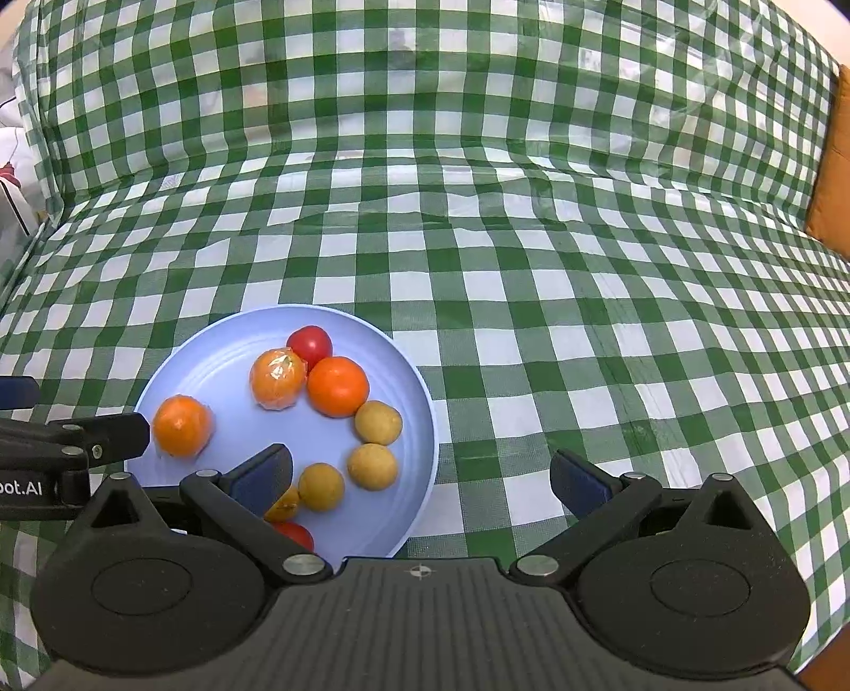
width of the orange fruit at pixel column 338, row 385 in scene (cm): 3.7
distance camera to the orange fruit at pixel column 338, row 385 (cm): 23.1
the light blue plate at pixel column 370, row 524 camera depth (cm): 20.6
